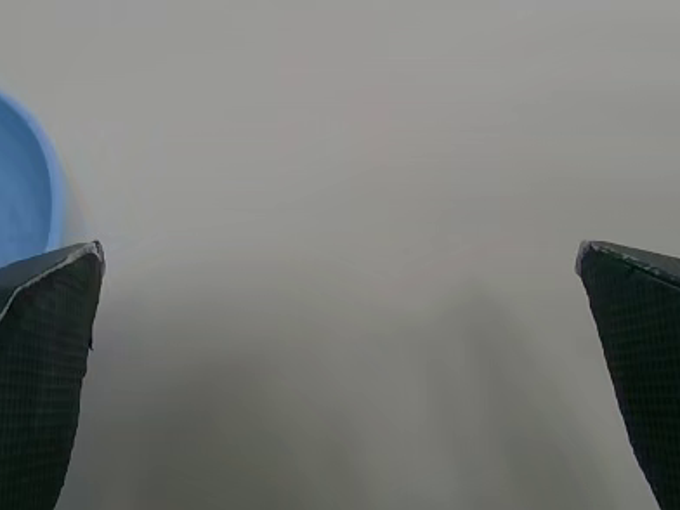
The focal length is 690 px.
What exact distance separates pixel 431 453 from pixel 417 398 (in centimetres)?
1.1

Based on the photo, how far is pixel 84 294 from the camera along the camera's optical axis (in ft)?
0.303

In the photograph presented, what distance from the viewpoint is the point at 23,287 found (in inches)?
2.85

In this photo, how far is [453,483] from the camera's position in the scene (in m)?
0.114

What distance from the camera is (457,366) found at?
0.431 feet

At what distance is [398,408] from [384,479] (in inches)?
0.57

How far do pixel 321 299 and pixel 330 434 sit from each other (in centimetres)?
3.0

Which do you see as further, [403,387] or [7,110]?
[7,110]

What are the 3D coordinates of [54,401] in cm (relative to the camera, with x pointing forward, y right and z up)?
(8.0, -3.4, -1.7)

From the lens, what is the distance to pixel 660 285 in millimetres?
85

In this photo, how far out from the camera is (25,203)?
0.160 metres

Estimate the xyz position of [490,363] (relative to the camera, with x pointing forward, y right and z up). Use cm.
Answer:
(13.1, 2.7, -2.0)

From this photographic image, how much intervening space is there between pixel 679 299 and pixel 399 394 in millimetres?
59

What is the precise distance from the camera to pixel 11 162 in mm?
173

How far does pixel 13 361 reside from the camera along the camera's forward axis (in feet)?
0.225

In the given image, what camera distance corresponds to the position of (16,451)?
0.227ft

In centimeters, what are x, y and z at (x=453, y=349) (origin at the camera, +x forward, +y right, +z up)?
(13.4, 2.1, -1.8)
